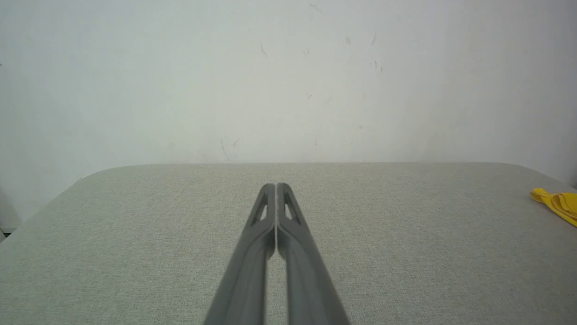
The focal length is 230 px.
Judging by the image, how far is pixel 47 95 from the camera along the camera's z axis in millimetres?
549

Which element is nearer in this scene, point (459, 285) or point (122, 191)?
point (459, 285)

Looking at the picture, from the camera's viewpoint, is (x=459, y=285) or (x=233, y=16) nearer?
(x=459, y=285)

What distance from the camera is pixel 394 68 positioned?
58.7cm

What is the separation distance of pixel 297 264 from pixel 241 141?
23.84 inches

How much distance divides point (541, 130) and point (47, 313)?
1.188m

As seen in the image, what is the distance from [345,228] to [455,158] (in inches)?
24.63

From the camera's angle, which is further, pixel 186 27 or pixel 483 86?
pixel 483 86

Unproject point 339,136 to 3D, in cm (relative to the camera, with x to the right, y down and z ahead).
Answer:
(14.7, -7.6, 66.3)

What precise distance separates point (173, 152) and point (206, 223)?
0.410 m

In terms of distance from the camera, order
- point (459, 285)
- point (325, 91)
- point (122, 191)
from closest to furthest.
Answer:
1. point (459, 285)
2. point (122, 191)
3. point (325, 91)

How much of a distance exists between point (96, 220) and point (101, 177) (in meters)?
0.173

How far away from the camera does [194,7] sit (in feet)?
1.613

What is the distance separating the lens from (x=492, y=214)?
0.355 metres

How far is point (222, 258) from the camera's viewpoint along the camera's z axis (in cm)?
26.5

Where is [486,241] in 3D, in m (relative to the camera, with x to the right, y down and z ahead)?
(0.262, 0.105, 0.301)

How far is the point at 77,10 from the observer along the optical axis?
47.2cm

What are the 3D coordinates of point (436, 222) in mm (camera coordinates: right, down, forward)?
(211, 85, 330)

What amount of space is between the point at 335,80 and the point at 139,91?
501mm

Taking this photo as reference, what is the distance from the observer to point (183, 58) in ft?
1.769

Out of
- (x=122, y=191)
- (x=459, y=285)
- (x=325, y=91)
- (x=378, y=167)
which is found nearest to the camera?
(x=459, y=285)

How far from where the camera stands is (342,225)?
31.8 cm

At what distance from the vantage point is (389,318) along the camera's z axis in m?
0.219
